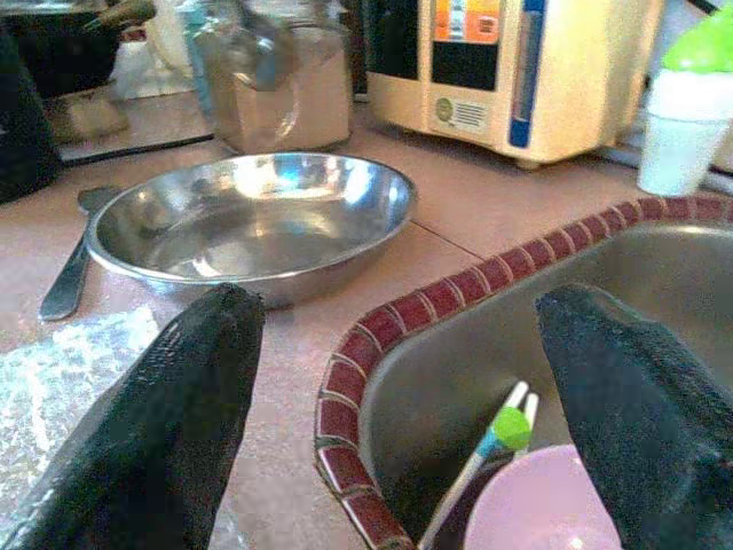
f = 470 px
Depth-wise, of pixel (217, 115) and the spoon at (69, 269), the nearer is the spoon at (69, 269).
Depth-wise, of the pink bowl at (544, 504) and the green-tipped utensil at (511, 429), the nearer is the pink bowl.
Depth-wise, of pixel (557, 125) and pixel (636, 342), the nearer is pixel (636, 342).
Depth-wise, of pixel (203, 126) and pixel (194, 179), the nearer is pixel (194, 179).
